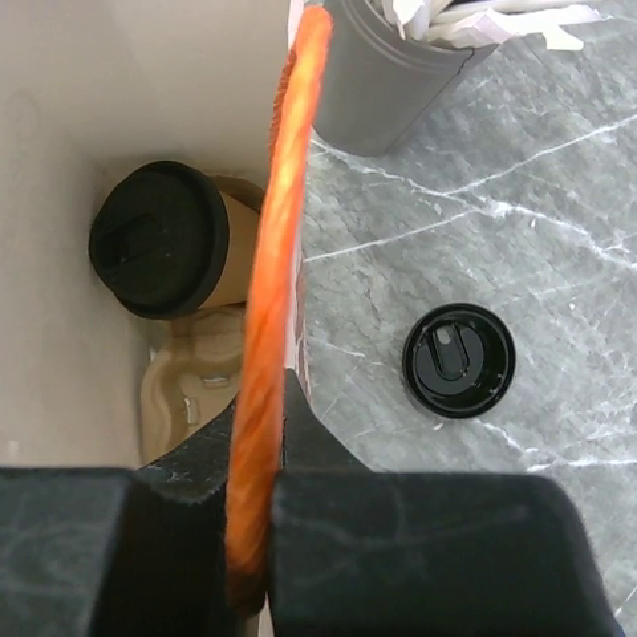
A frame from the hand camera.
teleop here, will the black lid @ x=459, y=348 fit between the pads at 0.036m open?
no
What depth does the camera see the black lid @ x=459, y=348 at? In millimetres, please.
417
